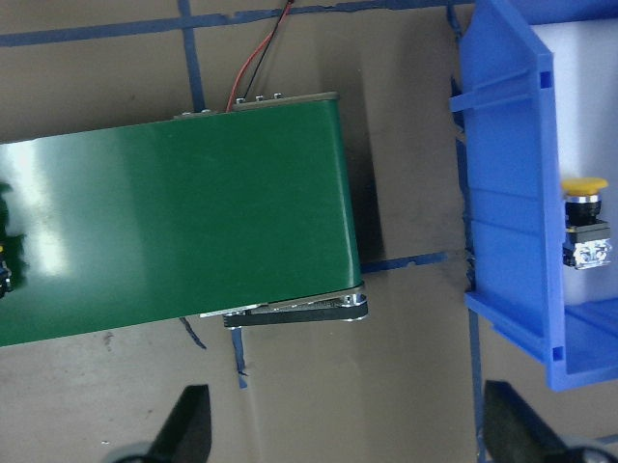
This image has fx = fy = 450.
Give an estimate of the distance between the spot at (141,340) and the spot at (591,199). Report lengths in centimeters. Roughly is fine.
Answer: About 43 centimeters.
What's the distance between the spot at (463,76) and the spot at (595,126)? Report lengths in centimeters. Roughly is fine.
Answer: About 14 centimeters.
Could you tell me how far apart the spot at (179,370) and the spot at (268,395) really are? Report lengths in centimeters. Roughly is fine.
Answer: About 9 centimeters.
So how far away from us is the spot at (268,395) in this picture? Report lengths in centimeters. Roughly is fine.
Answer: About 45 centimeters.
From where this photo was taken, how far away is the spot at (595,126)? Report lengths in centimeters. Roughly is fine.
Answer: About 43 centimeters.
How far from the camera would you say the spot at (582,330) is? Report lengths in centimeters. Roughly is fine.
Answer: About 40 centimeters.
